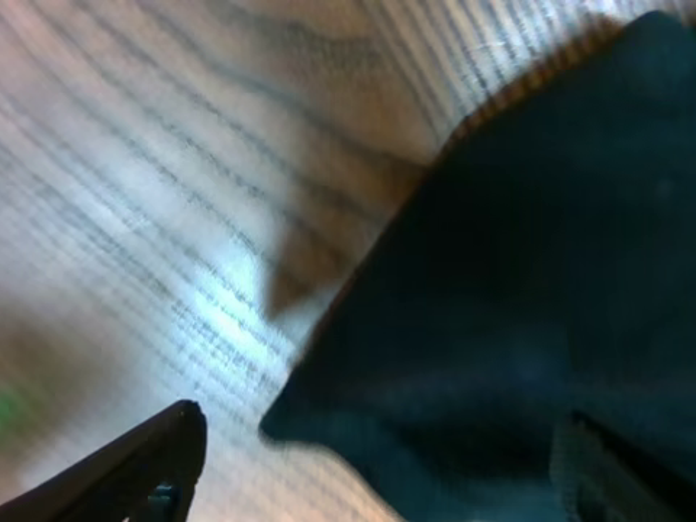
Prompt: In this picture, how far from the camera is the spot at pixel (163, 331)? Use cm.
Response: 12.0 centimeters

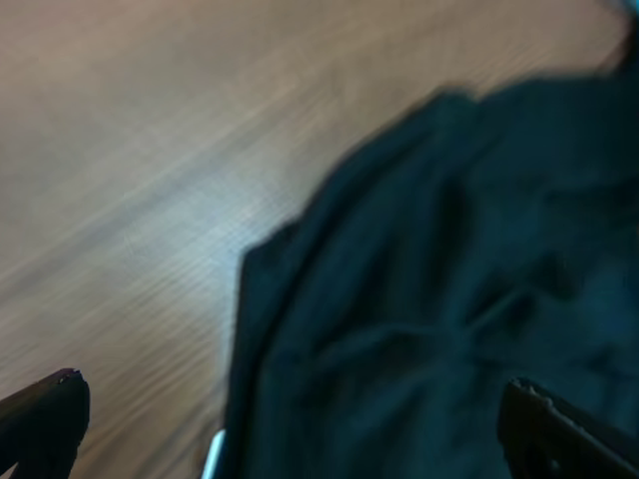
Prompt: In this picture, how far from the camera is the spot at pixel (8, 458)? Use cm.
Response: 6.8 centimeters

